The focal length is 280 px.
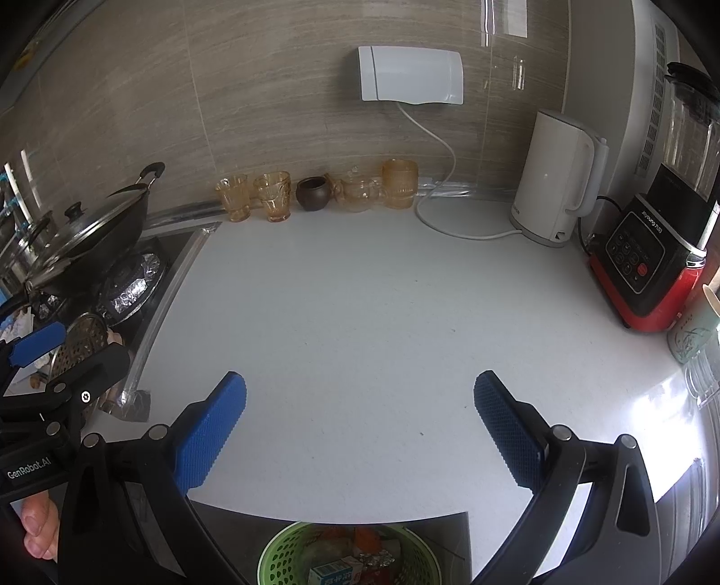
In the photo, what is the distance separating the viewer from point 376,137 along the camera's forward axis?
1.626ft

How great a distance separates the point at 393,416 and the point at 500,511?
6.25 inches

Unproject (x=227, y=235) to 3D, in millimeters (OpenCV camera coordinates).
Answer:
(-274, -125, 521)

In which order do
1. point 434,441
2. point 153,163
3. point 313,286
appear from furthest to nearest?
point 153,163 > point 313,286 > point 434,441

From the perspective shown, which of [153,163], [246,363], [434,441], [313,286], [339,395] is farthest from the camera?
[153,163]

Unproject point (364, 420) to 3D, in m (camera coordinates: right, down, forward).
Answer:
(0.006, 0.129, 0.269)

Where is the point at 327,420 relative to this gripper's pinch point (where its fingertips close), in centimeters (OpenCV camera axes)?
(-3.5, 9.5, 14.0)

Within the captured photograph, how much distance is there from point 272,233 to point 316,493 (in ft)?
1.465

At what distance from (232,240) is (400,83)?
0.433 m

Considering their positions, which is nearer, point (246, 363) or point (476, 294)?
point (246, 363)

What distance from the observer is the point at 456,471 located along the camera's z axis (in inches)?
8.73

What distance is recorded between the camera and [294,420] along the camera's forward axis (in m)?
0.270

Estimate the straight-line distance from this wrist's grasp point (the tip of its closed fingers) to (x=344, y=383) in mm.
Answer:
181

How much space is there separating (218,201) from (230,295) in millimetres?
324

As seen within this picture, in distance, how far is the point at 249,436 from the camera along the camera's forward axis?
0.838 ft

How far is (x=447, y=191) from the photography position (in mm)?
574

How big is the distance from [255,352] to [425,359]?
8.25 inches

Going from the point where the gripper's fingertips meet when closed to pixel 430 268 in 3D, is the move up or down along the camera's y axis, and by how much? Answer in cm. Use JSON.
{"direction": "up", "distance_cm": 7.8}

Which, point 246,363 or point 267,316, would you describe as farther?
point 267,316

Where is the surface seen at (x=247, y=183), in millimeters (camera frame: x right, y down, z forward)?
(-249, -250, 549)

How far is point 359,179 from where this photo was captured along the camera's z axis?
0.506m

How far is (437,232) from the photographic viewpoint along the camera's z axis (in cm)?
48.4

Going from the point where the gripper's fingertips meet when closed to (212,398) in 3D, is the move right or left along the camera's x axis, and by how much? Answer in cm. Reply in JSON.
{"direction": "left", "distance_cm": 5.4}

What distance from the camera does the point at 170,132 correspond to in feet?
1.421

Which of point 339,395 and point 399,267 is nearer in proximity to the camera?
point 339,395

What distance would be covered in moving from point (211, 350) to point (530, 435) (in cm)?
36.9

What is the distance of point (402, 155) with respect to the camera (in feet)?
1.722
